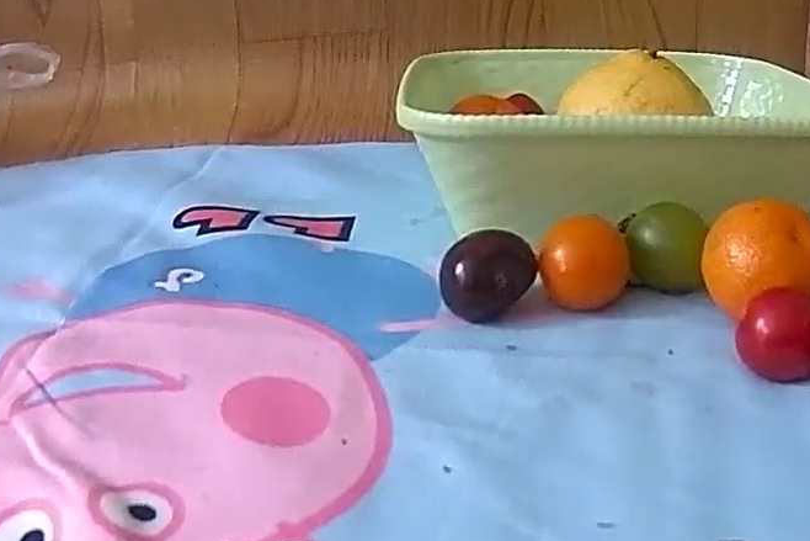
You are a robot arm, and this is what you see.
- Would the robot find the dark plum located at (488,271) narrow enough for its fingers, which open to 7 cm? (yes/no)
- yes
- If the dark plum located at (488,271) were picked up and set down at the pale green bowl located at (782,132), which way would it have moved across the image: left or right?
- right
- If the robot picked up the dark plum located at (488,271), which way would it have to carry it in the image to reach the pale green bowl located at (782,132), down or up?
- up
